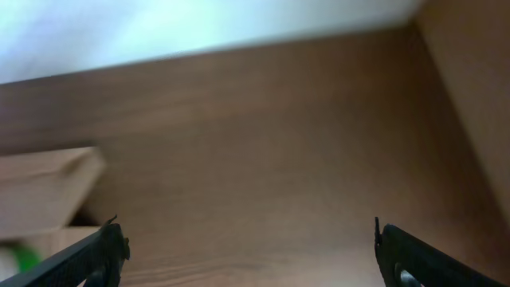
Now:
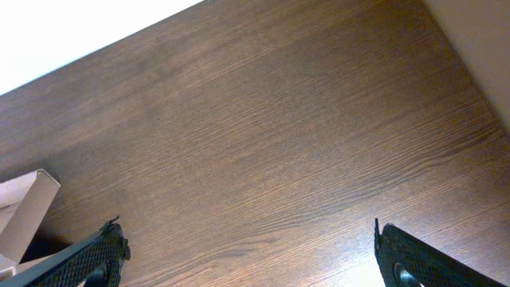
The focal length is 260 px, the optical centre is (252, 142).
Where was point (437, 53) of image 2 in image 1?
[449, 134]
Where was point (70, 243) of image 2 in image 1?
[95, 222]
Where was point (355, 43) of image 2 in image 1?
[385, 109]
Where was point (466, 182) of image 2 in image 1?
[459, 248]
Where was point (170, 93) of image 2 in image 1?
[221, 111]
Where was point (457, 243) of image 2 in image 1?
out of view
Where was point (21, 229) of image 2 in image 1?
[68, 196]
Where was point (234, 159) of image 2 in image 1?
[265, 181]
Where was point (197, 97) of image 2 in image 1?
[243, 120]
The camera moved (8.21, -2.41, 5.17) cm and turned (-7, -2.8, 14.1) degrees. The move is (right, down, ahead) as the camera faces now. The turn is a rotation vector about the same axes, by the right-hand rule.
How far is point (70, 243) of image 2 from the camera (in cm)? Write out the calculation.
Same point in image 1: (95, 222)
Lens distortion: small
With the camera's turn undone = (95, 222) rotated by (7, 2.8, -14.1) degrees = (136, 219)
Parallax in x = 136 - 70 = 66 px
Pixels from centre = 136 - 252 = -116 px
Depth = (focal length × move right - pixels from centre × move ahead) / parallax = (260 × 8.21 - (-116) × 5.17) / 66 = (2134.6 - (-599.72)) / 66 = 2734.32 / 66 = 41.4 cm
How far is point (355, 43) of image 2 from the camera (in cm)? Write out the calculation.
Same point in image 1: (385, 109)
Lens distortion: small
With the camera's turn undone = (385, 109) rotated by (7, 2.8, -14.1) degrees = (389, 40)
Parallax in x = 389 - 355 = 34 px
Pixels from centre = 389 - 252 = 137 px
Depth = (focal length × move right - pixels from centre × move ahead) / parallax = (260 × 8.21 - 137 × 5.17) / 34 = (2134.6 - 708.29) / 34 = 1426.31 / 34 = 42.0 cm
